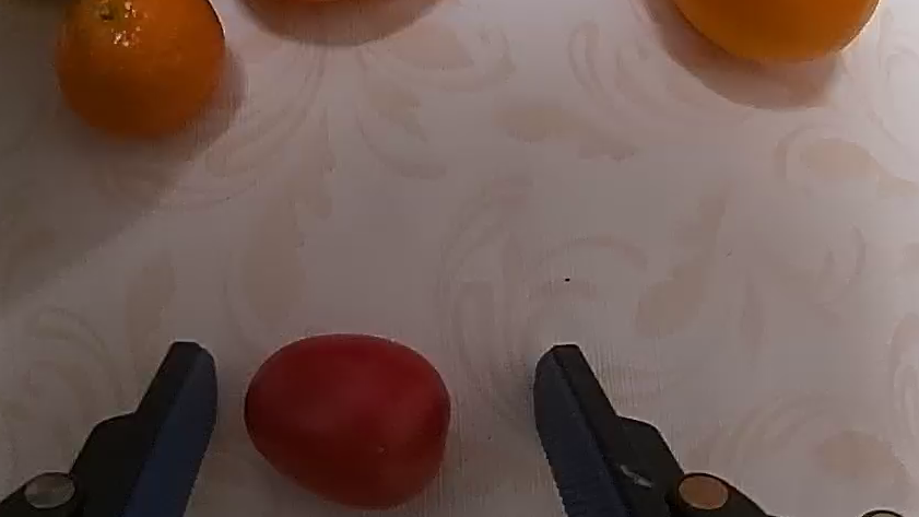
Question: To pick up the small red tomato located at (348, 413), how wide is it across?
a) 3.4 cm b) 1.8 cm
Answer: a)

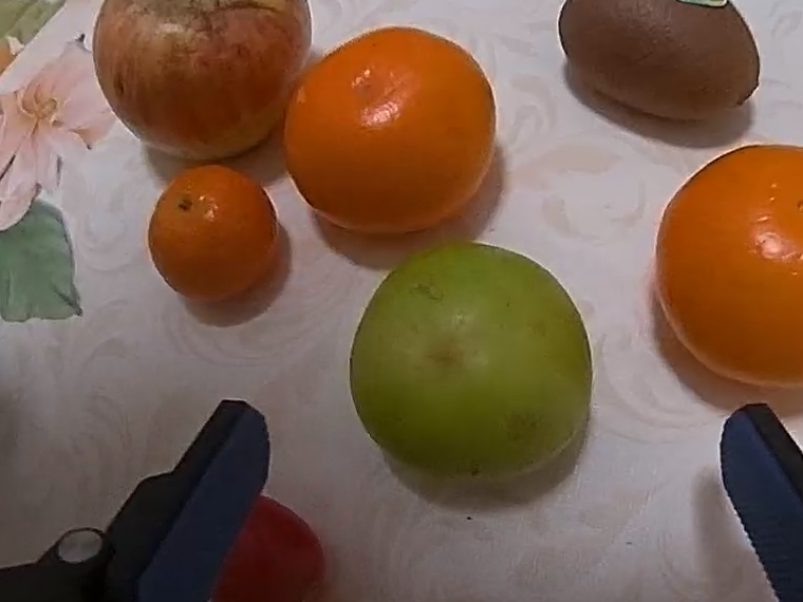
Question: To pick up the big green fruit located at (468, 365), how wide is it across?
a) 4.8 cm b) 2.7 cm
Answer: a)

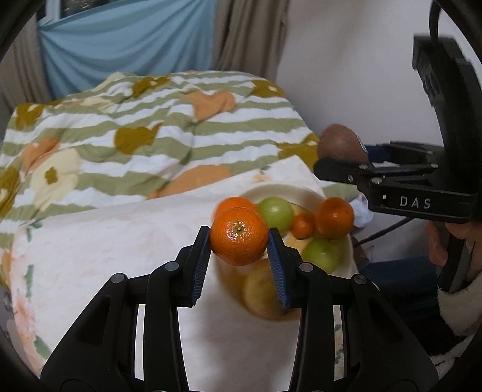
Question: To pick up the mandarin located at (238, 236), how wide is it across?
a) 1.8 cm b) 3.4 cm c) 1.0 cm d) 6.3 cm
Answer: b)

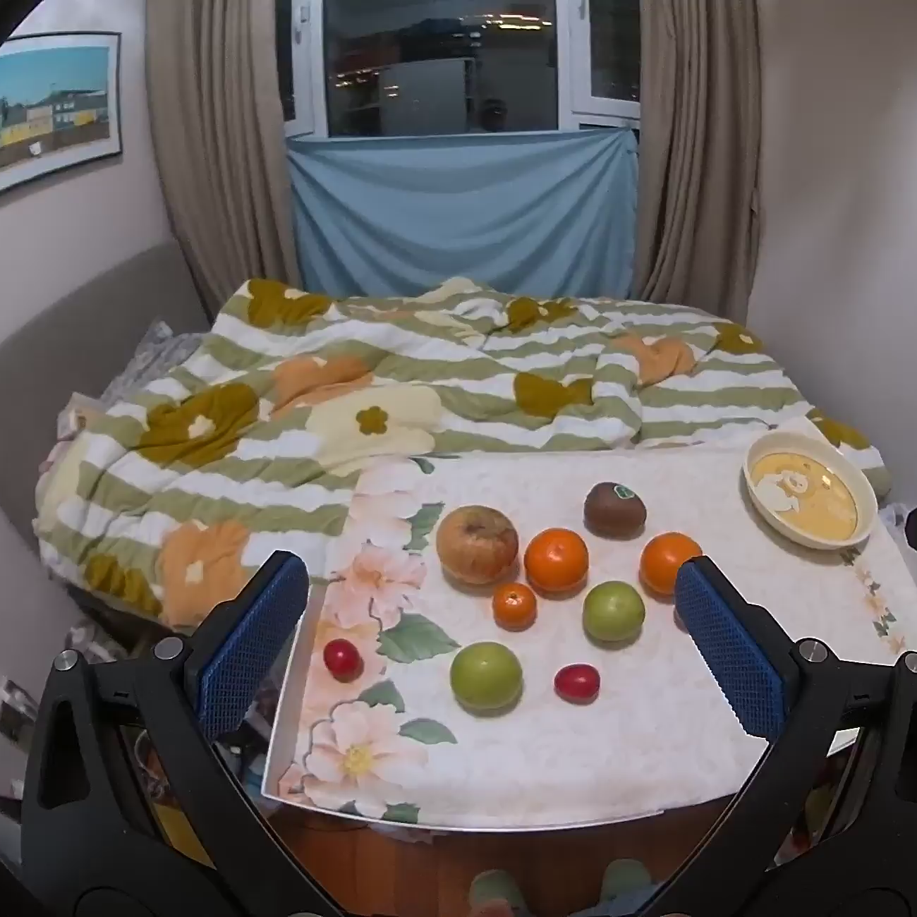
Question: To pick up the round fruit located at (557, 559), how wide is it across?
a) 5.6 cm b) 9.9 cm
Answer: a)

